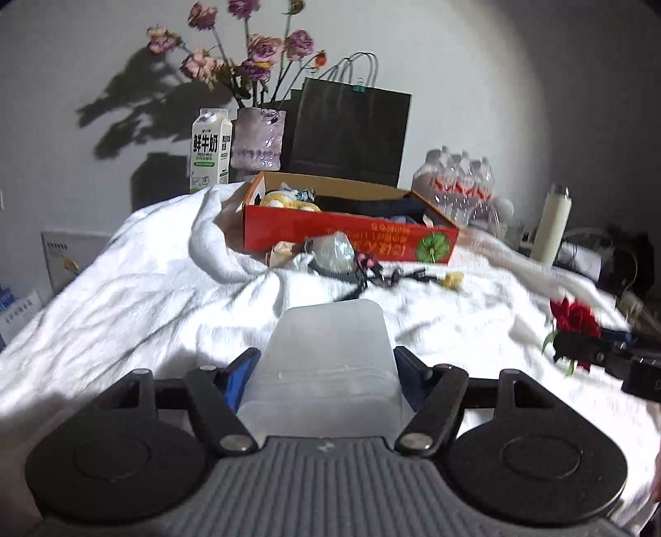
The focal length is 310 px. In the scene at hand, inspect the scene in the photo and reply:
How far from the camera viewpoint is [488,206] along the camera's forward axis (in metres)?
0.774

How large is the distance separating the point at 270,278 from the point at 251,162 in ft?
1.433

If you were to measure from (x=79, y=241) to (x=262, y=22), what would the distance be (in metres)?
0.922

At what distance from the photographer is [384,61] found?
0.652m

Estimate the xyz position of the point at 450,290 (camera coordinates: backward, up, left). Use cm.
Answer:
(-40.5, -1.9, -17.0)

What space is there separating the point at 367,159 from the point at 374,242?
312 millimetres

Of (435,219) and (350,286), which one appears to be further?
(435,219)

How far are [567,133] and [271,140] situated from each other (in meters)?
0.932

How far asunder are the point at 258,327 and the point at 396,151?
54.7 cm

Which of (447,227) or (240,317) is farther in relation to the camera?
(447,227)

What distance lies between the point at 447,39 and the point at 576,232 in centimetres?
64.9

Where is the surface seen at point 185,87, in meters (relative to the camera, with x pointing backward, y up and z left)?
(-0.670, 0.521, 0.392)

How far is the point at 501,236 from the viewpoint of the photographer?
1.851 feet

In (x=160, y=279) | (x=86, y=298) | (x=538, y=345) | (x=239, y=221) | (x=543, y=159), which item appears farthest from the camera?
(x=543, y=159)

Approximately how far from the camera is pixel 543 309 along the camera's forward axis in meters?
0.386

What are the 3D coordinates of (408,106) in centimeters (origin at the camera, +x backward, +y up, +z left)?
(-60.6, 38.2, -18.2)

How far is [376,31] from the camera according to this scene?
61.3 cm

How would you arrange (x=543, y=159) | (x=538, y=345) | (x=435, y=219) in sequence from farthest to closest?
(x=543, y=159), (x=435, y=219), (x=538, y=345)

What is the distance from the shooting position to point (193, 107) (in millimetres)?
697

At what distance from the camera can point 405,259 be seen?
46.7cm

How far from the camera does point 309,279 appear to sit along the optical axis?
0.339 m

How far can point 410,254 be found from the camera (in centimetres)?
46.2

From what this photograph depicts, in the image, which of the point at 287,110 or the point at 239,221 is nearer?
the point at 239,221
